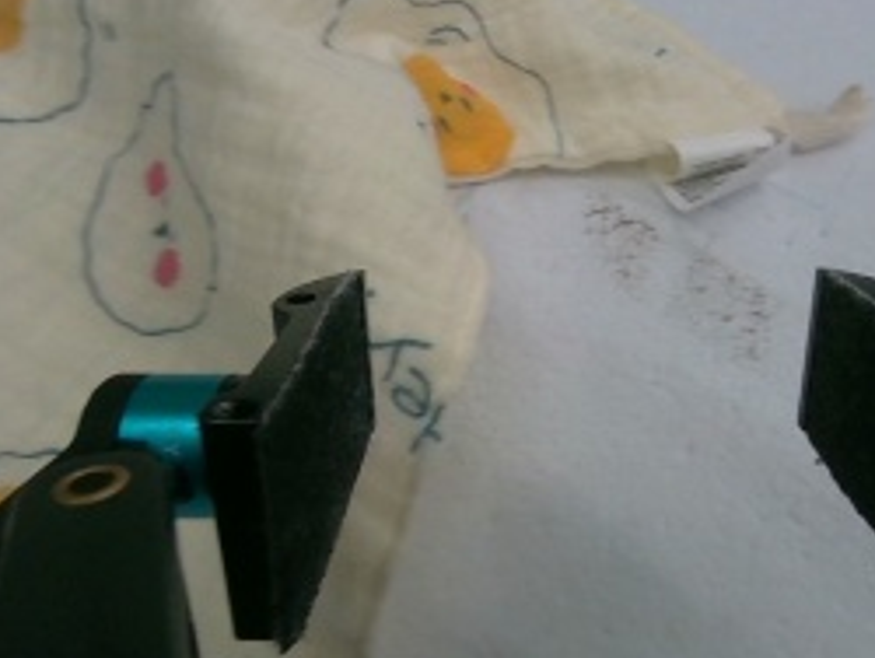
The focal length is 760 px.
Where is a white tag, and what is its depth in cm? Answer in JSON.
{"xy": [719, 166], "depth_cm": 19.3}
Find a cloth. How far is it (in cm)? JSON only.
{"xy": [141, 92], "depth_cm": 18.0}
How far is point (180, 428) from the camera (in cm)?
7.2
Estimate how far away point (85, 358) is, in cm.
15.0
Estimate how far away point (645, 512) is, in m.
0.140
